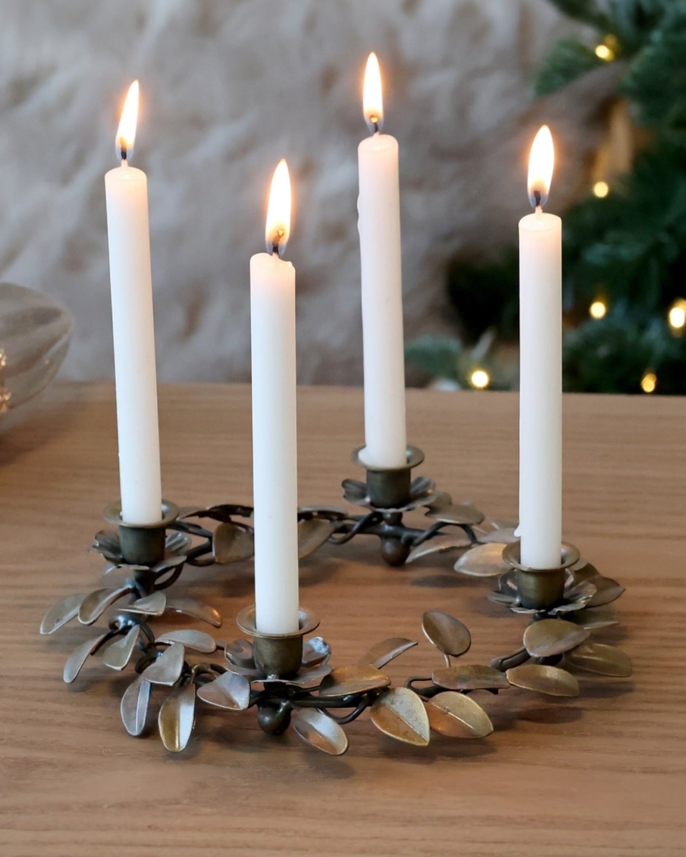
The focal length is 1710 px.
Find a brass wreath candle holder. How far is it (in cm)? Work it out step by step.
Position in the image: (302, 662)
Edge pixels: (40, 628), (627, 658)
Size in the image = sqrt((627 - 40)^2 + (658 - 628)^2) = 588 px
Physical size ≈ 21.9 cm
Distance = focal length * physical size / size in the image = 1710 * 21.9 / 588 = 63.7 cm
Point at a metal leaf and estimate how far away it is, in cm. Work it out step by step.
Position in the image: (469, 678)
Edge pixels: (431, 677), (506, 679)
Size in the image = sqrt((506 - 431)^2 + (679 - 677)^2) = 75 px
Physical size ≈ 2.7 cm
Distance = focal length * physical size / size in the image = 1710 * 2.7 / 75 = 61.6 cm
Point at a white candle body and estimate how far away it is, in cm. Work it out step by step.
Position in the image: (273, 443)
Edge pixels: (271, 255), (276, 633)
Size in the image = sqrt((276 - 271)^2 + (633 - 255)^2) = 378 px
Physical size ≈ 13.0 cm
Distance = focal length * physical size / size in the image = 1710 * 13.0 / 378 = 58.8 cm
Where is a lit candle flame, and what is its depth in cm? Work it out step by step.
Position in the image: (278, 210)
Edge pixels: (275, 253), (282, 158)
Size in the image = sqrt((282 - 275)^2 + (253 - 158)^2) = 95 px
Physical size ≈ 3.3 cm
Distance = focal length * physical size / size in the image = 1710 * 3.3 / 95 = 59.4 cm
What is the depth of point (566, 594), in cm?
67.0
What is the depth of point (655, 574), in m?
0.744
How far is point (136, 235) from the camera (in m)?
0.667
